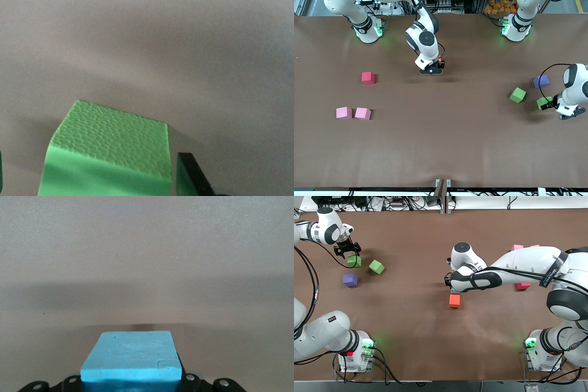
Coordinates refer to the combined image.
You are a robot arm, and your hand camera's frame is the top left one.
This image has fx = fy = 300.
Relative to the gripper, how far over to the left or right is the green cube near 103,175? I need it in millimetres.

9 mm right

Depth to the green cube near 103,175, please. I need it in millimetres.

125 mm

